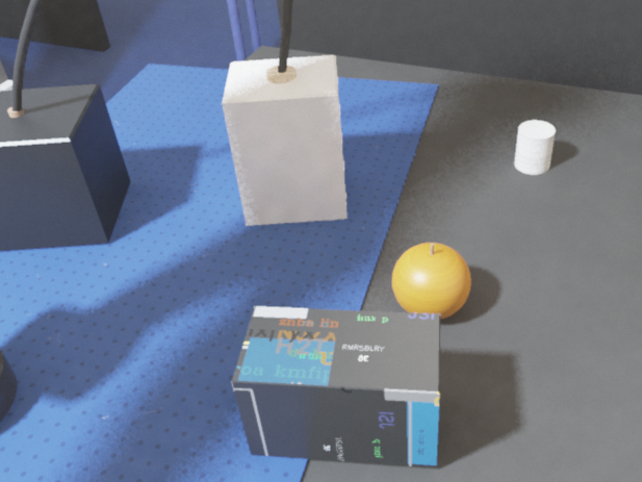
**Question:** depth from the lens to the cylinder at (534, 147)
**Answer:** 67.0 cm

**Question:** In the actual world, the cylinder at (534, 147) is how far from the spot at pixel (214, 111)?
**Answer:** 38.7 cm

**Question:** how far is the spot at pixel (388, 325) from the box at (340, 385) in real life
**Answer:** 5.6 cm

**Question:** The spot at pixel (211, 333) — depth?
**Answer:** 55.5 cm

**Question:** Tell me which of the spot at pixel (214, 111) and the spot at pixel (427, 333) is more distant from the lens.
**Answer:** the spot at pixel (214, 111)

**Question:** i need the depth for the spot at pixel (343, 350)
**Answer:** 42.5 cm

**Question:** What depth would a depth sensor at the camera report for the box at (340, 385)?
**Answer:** 40.4 cm

